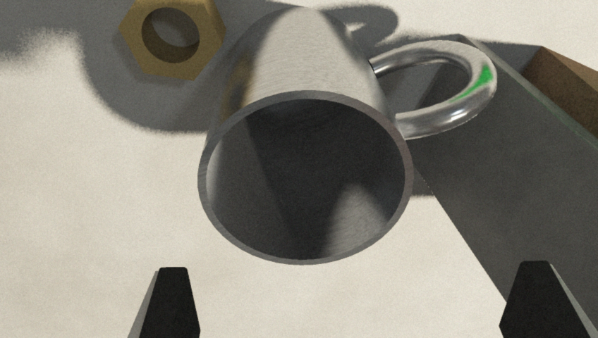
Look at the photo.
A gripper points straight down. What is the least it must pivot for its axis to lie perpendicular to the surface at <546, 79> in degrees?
90 deg
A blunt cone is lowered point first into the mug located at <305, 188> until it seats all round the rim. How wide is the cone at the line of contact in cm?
6.7cm
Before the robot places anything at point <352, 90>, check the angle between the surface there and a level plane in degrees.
89 deg
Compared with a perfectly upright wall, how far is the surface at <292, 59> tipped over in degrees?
1 deg
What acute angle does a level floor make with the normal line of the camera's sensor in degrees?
56 deg
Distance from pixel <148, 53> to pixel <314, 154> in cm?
8.9cm
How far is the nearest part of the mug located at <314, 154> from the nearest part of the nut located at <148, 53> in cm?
0.7cm
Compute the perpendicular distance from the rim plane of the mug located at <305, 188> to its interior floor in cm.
9.2cm
